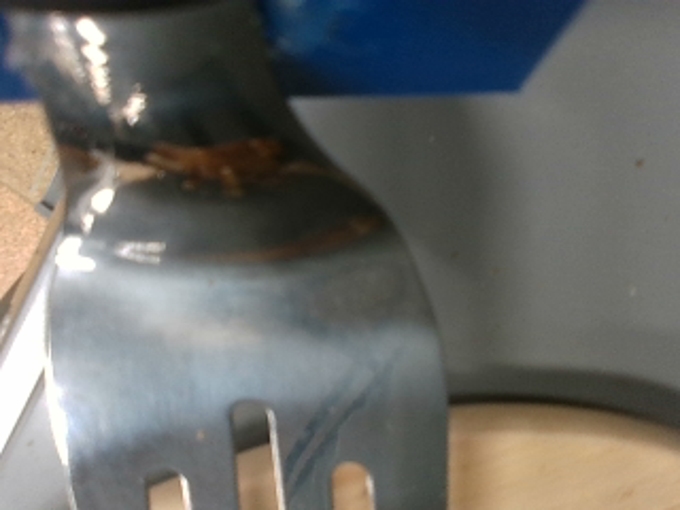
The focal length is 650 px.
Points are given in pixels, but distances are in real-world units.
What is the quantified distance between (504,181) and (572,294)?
0.03 metres

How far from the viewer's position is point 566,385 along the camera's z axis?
12.3 centimetres

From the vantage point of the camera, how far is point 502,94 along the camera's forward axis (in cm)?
10.3

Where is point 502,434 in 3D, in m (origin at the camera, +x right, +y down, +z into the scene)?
(0.025, 0.030, 0.108)

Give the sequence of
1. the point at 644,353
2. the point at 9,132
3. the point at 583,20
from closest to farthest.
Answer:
the point at 583,20 < the point at 644,353 < the point at 9,132

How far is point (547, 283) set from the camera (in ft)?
0.38

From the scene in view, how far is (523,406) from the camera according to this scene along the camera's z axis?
0.374 feet

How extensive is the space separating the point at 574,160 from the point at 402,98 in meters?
0.03

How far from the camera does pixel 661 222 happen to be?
0.363 ft

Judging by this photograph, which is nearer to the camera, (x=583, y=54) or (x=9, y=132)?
(x=583, y=54)

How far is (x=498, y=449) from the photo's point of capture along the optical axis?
4.29 inches

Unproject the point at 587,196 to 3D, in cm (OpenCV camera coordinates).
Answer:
(4.0, -0.9, 11.0)

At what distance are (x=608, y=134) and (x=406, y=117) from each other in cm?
3.3

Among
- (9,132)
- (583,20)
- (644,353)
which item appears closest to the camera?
(583,20)

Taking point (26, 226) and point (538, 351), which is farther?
point (26, 226)

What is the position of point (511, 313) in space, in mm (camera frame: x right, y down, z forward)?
(29, 11, 118)

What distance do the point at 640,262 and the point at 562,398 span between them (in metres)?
0.03

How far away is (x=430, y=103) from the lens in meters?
0.10

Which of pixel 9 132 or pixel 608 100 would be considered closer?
pixel 608 100

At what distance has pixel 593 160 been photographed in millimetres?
107

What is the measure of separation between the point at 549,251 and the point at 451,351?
0.084ft

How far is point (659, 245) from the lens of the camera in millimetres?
112
